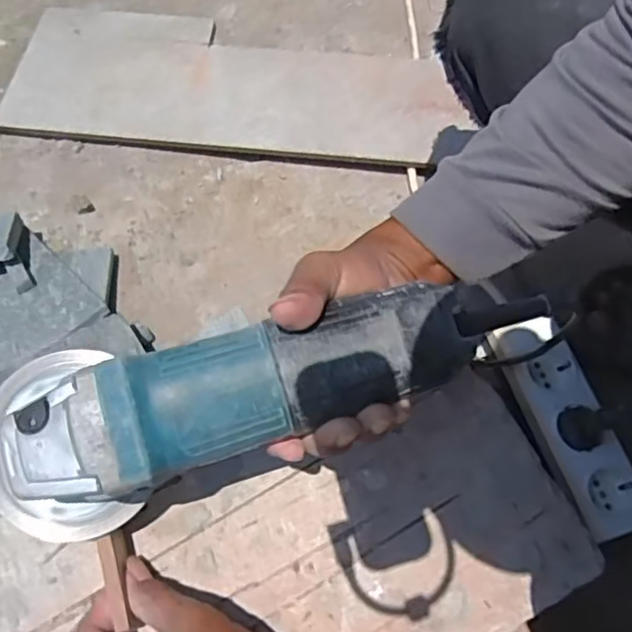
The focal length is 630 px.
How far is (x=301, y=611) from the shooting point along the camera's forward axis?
38.9cm

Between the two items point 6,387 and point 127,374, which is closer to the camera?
point 127,374

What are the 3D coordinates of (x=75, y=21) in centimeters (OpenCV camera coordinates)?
(-29.7, -36.4, 75.6)

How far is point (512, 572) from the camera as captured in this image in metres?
0.41

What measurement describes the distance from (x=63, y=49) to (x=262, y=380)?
1.979ft

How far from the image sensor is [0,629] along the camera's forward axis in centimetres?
36.8

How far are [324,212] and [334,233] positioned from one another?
0.03 m

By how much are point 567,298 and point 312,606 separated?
0.38 m

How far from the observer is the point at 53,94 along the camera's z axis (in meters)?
0.67

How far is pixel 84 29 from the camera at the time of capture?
29.48 inches

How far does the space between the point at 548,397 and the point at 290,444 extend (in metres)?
0.29

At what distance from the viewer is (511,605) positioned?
404mm

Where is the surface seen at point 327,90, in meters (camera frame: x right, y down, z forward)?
(0.013, -0.255, 0.705)

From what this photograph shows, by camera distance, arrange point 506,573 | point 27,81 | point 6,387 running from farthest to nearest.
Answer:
1. point 27,81
2. point 506,573
3. point 6,387

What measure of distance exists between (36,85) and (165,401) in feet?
1.76

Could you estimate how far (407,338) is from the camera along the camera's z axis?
0.32 metres

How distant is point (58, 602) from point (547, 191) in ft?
1.23

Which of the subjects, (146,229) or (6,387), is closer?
(6,387)

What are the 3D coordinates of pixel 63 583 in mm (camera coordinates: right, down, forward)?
(-154, 163, 384)

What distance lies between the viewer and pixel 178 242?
2.042 feet

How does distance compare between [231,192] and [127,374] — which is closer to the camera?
[127,374]

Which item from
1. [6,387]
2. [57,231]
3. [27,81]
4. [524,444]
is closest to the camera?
[6,387]

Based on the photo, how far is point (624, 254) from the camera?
61.8 cm
